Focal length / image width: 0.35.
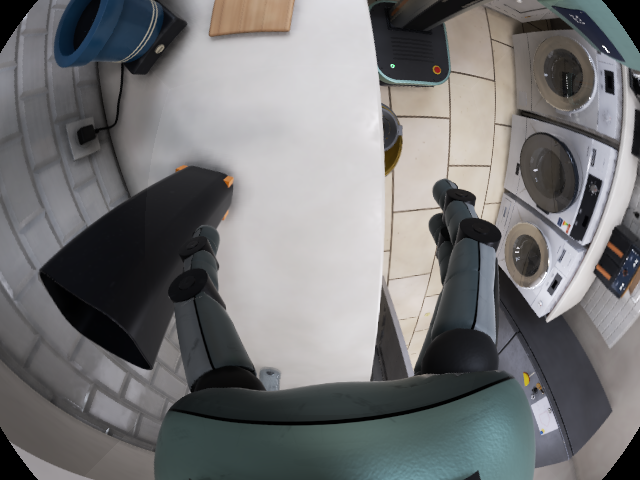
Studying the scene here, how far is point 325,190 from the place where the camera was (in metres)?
0.436

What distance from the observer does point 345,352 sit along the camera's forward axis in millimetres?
793

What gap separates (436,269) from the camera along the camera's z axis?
1790 mm

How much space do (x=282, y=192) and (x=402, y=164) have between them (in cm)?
110.8

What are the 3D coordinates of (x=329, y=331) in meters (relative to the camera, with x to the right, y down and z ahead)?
(0.032, 0.305, 0.703)

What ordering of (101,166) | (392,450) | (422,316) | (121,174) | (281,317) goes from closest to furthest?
(392,450)
(101,166)
(121,174)
(281,317)
(422,316)

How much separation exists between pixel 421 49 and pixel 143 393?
5.279 feet

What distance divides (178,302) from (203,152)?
40.6cm

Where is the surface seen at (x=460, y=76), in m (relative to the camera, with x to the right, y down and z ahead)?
(0.881, -1.025, 0.936)

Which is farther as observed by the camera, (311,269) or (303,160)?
(311,269)

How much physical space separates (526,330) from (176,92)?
239.5cm

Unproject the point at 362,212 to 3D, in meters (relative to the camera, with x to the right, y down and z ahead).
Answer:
(0.090, -0.058, 0.464)

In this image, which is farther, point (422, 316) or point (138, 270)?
point (422, 316)

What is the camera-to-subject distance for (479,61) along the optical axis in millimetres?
849

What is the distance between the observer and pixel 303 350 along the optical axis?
77.6 centimetres

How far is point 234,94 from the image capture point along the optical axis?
0.323 metres

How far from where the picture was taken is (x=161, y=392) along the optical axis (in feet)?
1.272

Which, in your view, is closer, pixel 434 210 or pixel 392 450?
pixel 392 450

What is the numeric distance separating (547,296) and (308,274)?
166.4 cm

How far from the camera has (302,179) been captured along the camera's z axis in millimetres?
422

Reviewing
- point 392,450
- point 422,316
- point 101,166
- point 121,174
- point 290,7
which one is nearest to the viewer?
point 392,450

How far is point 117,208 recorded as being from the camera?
0.664 feet

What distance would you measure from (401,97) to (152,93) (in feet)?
4.051
